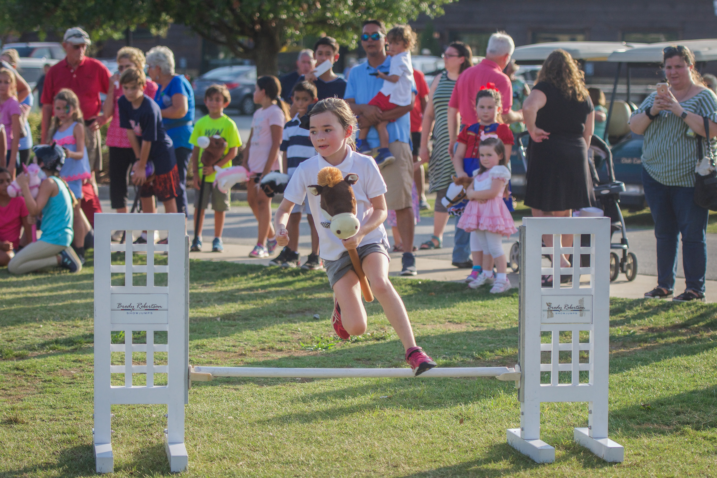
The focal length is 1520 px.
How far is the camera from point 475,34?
237ft

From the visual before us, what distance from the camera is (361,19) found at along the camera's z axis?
3048 cm

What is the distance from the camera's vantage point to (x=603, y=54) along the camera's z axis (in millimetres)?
25234

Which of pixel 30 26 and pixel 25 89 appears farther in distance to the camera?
pixel 30 26

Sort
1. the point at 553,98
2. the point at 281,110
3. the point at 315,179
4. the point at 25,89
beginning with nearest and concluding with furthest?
the point at 315,179
the point at 553,98
the point at 281,110
the point at 25,89

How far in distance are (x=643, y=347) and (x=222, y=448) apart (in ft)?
14.1

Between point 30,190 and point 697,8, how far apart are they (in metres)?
54.8

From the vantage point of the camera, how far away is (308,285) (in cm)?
1445

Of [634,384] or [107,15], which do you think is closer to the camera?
[634,384]

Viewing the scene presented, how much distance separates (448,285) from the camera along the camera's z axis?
1410 centimetres

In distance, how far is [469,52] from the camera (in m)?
16.4

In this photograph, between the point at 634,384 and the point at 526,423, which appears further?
the point at 634,384

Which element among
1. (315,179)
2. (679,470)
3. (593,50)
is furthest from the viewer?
(593,50)

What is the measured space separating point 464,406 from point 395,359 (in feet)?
5.93

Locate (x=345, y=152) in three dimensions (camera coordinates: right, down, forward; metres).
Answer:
(-0.07, -0.48, 8.41)

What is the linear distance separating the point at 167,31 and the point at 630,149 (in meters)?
55.9

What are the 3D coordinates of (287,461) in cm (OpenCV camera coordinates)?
(-32, 101, 691)

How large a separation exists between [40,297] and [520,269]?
23.2 ft

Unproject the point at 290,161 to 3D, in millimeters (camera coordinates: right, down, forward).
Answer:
(-656, -756, 14781)

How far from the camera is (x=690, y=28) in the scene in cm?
6662

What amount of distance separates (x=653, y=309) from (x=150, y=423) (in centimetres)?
556

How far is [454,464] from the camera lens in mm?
6824

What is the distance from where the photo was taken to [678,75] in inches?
483
